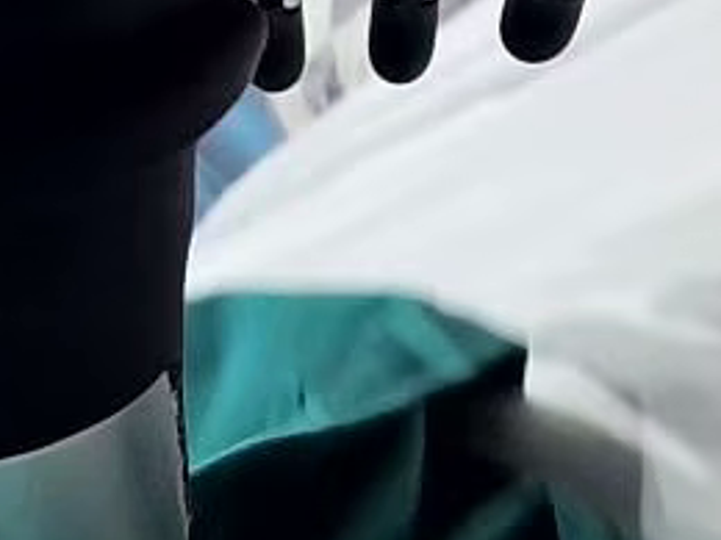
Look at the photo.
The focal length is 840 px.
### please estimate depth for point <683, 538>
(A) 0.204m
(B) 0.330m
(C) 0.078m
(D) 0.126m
D

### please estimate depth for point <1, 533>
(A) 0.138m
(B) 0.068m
B

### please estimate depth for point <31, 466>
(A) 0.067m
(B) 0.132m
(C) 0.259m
A

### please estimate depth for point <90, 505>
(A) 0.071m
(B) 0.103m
A

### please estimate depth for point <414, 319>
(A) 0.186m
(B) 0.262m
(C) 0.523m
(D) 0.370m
A

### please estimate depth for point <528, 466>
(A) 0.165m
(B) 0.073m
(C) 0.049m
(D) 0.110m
A

